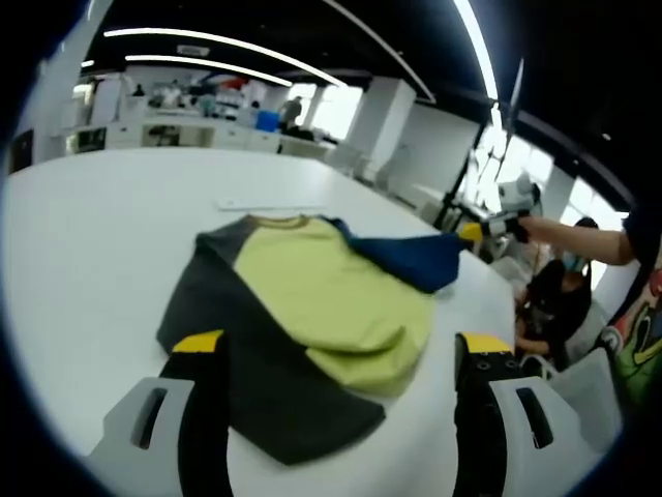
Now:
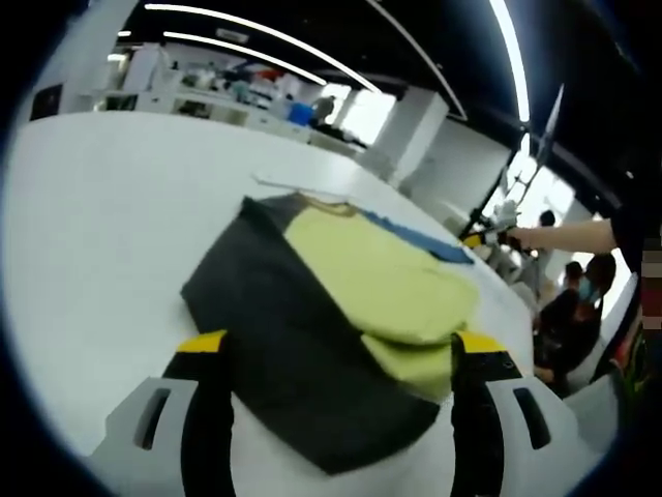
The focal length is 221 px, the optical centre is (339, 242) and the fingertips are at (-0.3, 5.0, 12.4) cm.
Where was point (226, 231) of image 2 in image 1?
[186, 269]
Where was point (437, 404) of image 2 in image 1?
[381, 403]
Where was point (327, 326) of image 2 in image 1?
[274, 345]
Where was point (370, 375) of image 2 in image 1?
[320, 382]
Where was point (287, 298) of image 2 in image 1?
[238, 323]
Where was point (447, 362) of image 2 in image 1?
[389, 366]
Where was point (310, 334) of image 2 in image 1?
[260, 353]
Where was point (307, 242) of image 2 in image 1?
[254, 268]
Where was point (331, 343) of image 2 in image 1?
[278, 358]
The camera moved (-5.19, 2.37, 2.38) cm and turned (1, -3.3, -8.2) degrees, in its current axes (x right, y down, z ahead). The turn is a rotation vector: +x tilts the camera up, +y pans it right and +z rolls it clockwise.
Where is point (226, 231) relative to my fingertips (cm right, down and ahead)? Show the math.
Match in image 1: (186, 269)
Lens distortion: too large to triangulate
Estimated depth ≈ 20.6 cm
Right of the camera ≈ -11.8 cm
Down from the camera ≈ -1.2 cm
From the fingertips = (right, down, depth) - fingertips = (-11.8, -1.2, 20.6) - (-0.3, 5.0, 12.4) = (-11.5, -6.2, 8.2) cm
Between the fingers? no
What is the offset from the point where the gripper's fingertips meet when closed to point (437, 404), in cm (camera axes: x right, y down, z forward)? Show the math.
Match in image 1: (381, 403)
Lens distortion: too large to triangulate
Estimated depth ≈ 12.0 cm
Right of the camera ≈ 7.4 cm
Down from the camera ≈ 12.1 cm
From the fingertips = (right, down, depth) - fingertips = (7.4, 12.1, 12.0) - (-0.3, 5.0, 12.4) = (7.7, 7.1, -0.4) cm
Between the fingers? no
